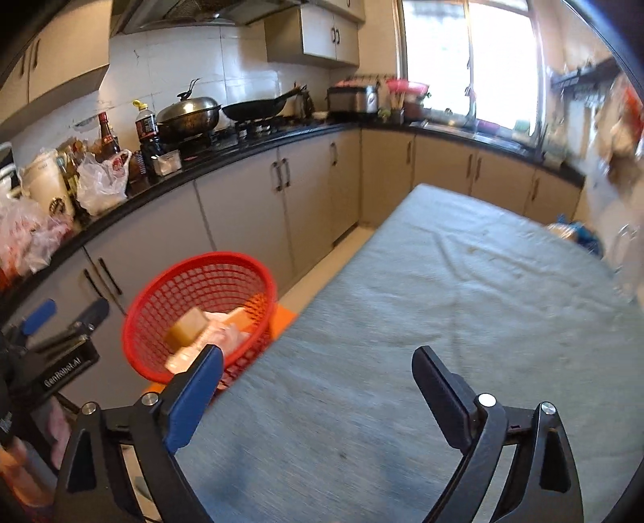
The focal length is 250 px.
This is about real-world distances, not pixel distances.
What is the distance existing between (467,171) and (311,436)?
1.466m

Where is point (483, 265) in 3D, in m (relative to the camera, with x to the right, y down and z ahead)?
(0.237, -0.019, 0.295)

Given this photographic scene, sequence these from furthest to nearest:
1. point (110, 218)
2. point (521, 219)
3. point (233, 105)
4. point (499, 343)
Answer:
point (233, 105) → point (110, 218) → point (521, 219) → point (499, 343)

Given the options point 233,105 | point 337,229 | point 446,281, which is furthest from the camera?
point 337,229

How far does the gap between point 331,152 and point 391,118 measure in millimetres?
495

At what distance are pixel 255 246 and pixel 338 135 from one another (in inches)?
30.31

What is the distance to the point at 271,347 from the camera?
22.0 cm

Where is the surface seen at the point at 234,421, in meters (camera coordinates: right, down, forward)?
(-0.066, 0.113, 0.165)

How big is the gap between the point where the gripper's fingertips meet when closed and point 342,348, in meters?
0.093

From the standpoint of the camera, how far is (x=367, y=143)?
4.504 feet

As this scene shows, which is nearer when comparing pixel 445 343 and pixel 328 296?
pixel 445 343

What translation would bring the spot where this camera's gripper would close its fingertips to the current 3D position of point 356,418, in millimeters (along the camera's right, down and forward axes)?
(29, 70, 36)

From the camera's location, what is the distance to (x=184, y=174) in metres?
0.609

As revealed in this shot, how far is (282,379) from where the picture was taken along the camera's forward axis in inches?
7.64

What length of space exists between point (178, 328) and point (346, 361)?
0.222 meters

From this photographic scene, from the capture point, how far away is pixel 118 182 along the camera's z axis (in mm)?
459

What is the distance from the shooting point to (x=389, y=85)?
4.313ft

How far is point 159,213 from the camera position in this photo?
0.595 metres

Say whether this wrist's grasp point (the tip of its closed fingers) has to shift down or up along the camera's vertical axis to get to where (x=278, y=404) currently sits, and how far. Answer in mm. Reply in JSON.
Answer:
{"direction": "down", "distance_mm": 64}

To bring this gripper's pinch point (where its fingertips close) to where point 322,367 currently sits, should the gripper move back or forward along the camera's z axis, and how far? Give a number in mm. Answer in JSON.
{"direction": "forward", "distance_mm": 72}

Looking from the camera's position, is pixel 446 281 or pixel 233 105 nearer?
pixel 446 281

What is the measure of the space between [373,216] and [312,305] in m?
1.554

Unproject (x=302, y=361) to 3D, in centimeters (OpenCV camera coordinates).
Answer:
(-1.2, 7.3, 20.7)

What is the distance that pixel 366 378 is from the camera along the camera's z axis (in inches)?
7.53

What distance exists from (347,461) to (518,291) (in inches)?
11.69

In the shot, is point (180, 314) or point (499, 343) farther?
point (180, 314)

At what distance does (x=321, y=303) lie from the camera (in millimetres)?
258
